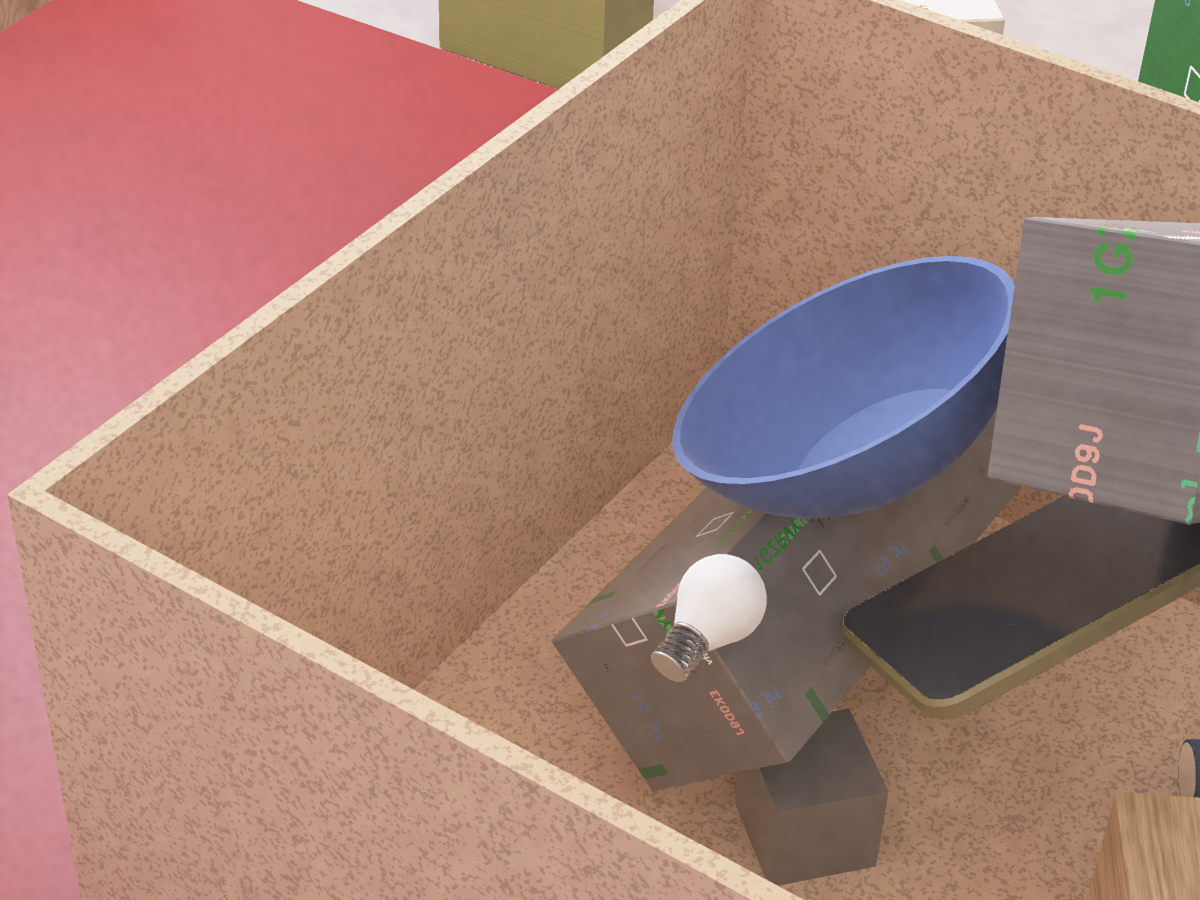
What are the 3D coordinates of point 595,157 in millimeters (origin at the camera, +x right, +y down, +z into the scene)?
(-2, -107, 843)

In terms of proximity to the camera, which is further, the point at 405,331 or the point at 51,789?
the point at 51,789

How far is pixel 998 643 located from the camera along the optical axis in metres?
0.749

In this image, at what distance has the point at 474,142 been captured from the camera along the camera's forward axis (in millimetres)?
1189

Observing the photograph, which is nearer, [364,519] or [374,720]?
[374,720]

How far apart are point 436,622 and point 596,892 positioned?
313 mm

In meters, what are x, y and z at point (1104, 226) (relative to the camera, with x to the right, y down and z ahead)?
(0.150, -0.066, 0.681)

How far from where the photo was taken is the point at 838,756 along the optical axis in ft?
2.669

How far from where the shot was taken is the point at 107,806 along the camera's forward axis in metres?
0.711

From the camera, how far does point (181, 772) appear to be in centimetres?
67.1

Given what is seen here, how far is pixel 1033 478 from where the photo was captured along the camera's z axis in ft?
2.265

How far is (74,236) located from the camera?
1115 mm

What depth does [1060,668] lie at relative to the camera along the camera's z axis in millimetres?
907

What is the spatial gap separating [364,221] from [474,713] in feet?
1.109

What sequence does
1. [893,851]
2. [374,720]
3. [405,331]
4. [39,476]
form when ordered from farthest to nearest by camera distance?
1. [893,851]
2. [405,331]
3. [39,476]
4. [374,720]

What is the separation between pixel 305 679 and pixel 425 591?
0.260 metres

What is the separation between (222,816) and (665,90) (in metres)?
0.342

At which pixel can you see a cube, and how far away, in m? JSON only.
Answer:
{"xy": [816, 806], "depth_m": 0.796}
